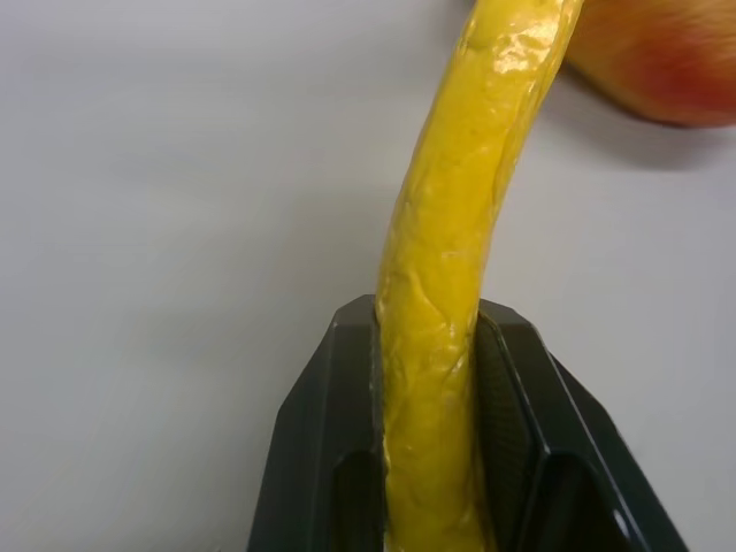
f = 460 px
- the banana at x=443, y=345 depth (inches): 2.7
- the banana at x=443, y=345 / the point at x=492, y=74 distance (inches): 1.8
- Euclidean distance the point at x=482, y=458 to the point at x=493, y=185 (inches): 1.7
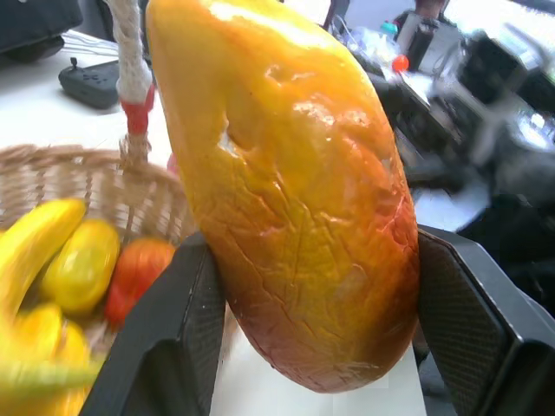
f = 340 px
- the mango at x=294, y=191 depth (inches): 2.6
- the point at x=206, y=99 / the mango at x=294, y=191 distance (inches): 1.0
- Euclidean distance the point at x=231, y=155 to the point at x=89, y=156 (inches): 9.5
